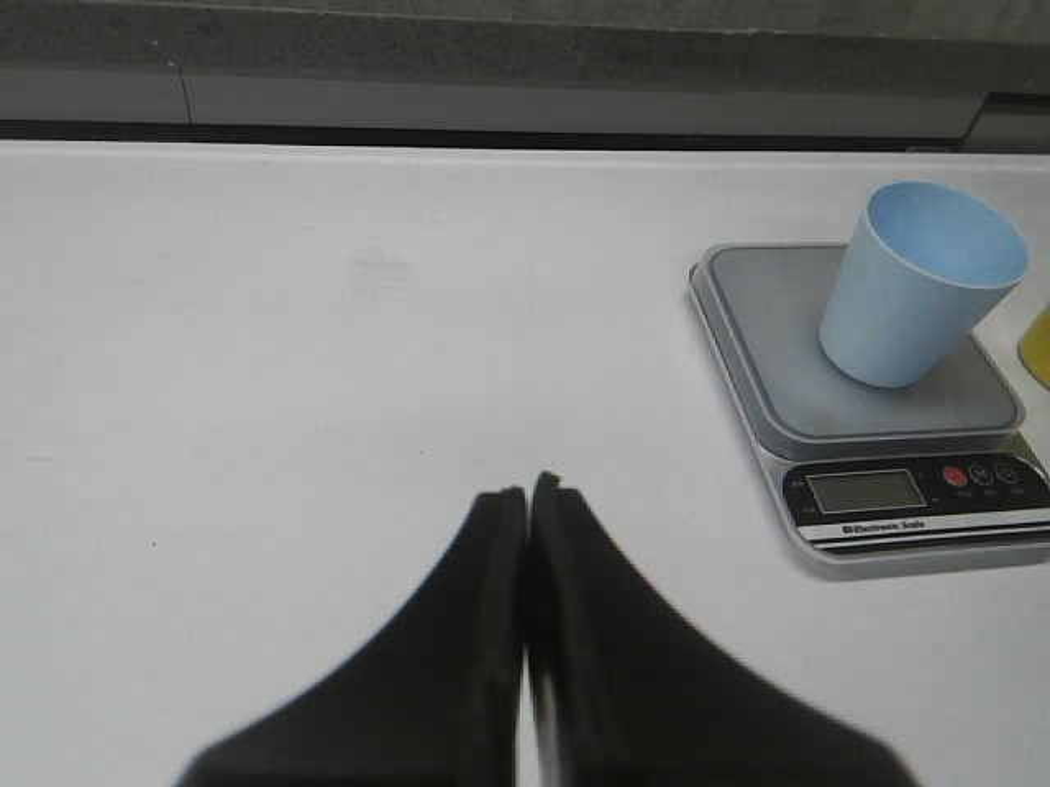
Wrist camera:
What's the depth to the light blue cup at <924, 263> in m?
0.411

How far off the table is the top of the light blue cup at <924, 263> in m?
0.121

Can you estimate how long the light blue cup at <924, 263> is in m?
0.101

